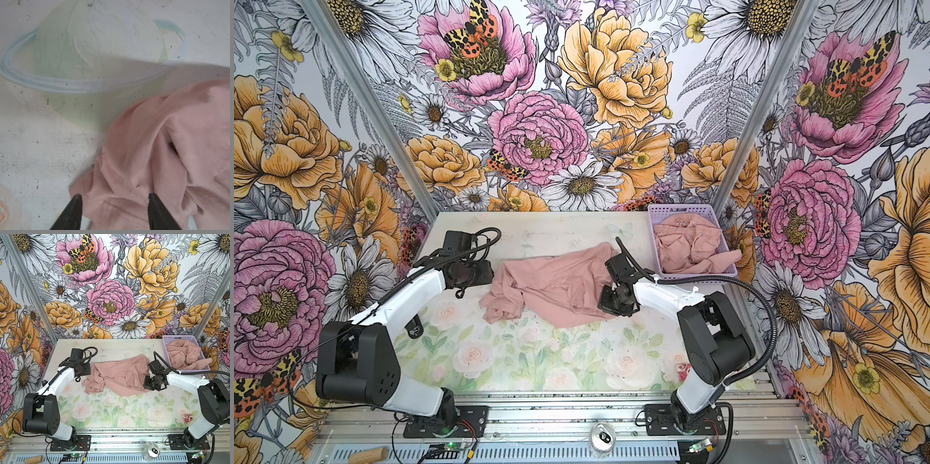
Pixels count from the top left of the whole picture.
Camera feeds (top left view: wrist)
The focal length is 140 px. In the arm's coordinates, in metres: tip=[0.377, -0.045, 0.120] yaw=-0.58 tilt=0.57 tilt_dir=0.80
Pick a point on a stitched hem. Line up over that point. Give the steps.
Stitched hem: at (115, 211)
Where the gripper would land: (107, 176)
Gap right in the picture ≈ 0.012 m
Gap up in the picture ≈ -0.045 m
Picture right, in the arm's axes = (cos(yaw), sin(yaw)) = (cos(-0.58), sin(-0.58)) = (0.836, -0.548)
Picture up, in the arm's axes = (-sin(yaw), cos(yaw)) = (0.548, 0.836)
Move = gap right * picture right + gap up * picture up = 0.012 * (0.836, -0.548) + (-0.045) * (0.548, 0.836) = (-0.015, -0.044) m
Goal = tip + move = (0.377, -0.045) + (-0.015, -0.044) = (0.362, -0.089) m
Distance to move = sqrt((-0.015)^2 + (-0.044)^2) = 0.046 m
Lined up before moving (within 0.02 m)? 0.046 >= 0.02, so no
